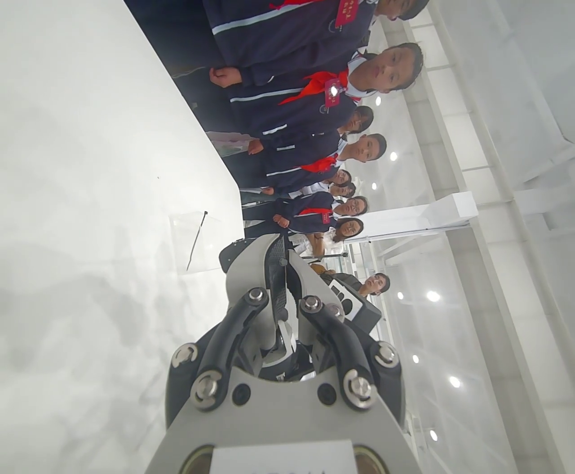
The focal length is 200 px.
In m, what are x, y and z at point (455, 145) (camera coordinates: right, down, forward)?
(2.062, -1.064, 2.317)

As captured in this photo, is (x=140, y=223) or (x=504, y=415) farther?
(x=504, y=415)

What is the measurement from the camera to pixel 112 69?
0.740 feet

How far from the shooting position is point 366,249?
13.466 ft

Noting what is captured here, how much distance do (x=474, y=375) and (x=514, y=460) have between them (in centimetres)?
79.8

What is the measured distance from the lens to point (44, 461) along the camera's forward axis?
0.133 meters

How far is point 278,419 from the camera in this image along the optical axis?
0.200 ft

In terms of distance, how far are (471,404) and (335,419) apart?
414.8 centimetres

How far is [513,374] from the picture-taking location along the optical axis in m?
2.135

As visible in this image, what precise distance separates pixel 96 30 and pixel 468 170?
3.129 metres

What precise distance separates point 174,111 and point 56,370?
1.255 feet

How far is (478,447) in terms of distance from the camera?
2.556m

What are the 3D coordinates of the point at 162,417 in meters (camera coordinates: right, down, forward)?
(-0.143, 0.223, 0.246)

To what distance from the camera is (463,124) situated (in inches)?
92.15

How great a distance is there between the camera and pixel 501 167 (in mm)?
2178

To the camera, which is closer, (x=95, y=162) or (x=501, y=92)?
(x=95, y=162)

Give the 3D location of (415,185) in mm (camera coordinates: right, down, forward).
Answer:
(2076, -775, 3021)

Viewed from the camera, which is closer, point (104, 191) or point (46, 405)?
point (46, 405)

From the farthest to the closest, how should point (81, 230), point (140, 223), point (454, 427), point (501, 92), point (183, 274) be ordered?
point (454, 427), point (501, 92), point (183, 274), point (140, 223), point (81, 230)

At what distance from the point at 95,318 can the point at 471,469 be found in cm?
478.1

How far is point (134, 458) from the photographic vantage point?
7.85 inches

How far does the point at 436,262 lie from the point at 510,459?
224.7 centimetres

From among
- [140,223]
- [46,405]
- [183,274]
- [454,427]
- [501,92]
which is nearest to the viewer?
[46,405]
